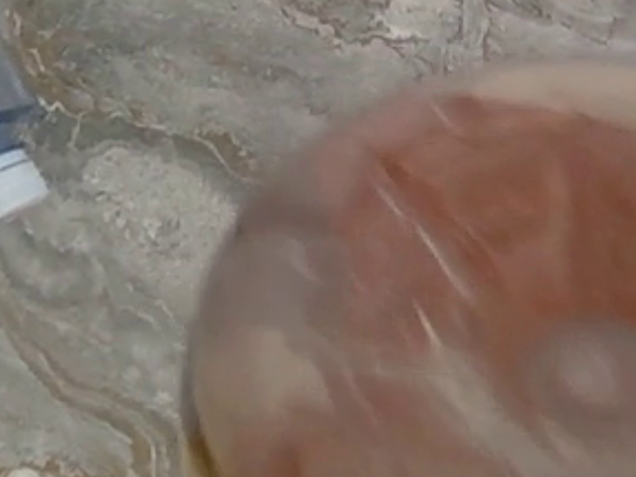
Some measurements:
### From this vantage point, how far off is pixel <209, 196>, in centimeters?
about 36.8cm

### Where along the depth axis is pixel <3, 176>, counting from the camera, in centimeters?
about 28.7cm

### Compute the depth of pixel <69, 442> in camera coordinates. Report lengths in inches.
about 12.7in

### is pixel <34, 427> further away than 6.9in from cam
yes

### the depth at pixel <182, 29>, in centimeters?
about 37.8cm

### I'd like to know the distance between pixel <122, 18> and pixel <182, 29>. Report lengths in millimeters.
about 26mm

